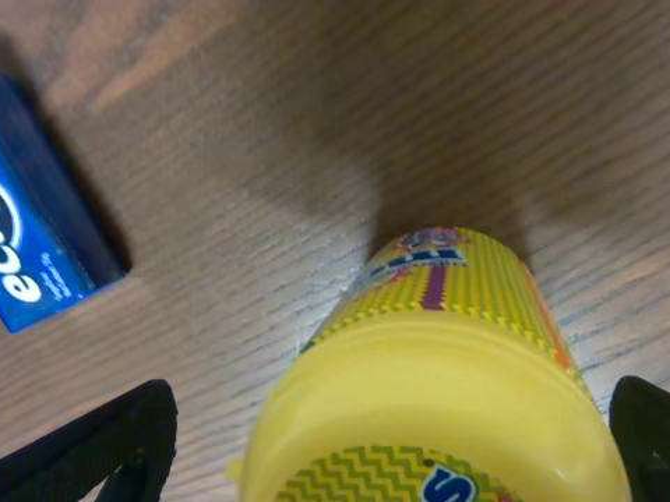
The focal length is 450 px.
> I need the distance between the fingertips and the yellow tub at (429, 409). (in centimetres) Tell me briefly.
Distance from the fingertips to the yellow tub: 4.5 centimeters.
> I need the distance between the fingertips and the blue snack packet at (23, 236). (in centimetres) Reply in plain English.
Distance from the fingertips to the blue snack packet: 12.7 centimeters.
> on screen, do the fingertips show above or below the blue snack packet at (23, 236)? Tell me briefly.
The fingertips appear below the blue snack packet at (23, 236) in the photo.
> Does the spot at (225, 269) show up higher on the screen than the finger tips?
Yes.
